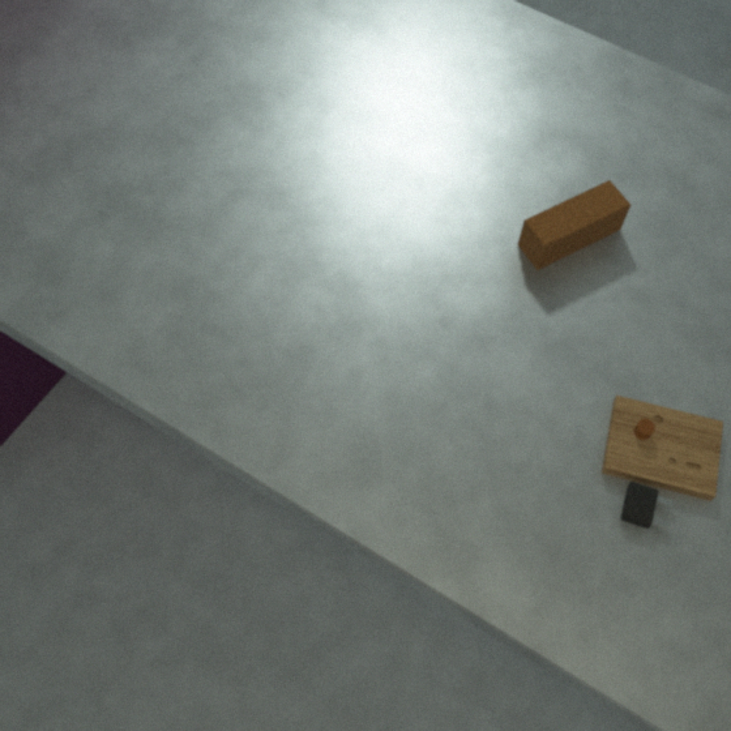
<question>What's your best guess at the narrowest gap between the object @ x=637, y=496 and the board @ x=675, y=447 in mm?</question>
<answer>5</answer>
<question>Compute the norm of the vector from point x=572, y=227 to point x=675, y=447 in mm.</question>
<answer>251</answer>
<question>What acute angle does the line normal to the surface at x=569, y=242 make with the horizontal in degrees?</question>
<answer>1</answer>
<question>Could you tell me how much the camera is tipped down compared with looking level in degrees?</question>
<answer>61</answer>
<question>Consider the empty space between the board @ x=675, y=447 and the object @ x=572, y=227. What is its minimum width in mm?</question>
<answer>168</answer>
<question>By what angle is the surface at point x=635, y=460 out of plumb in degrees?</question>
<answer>90</answer>
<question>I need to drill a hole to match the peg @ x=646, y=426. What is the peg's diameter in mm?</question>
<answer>17</answer>
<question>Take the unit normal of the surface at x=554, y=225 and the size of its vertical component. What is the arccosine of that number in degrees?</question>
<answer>0</answer>
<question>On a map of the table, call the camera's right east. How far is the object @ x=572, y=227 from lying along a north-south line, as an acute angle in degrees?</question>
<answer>58</answer>
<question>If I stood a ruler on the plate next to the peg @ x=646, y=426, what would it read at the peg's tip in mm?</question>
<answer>14</answer>
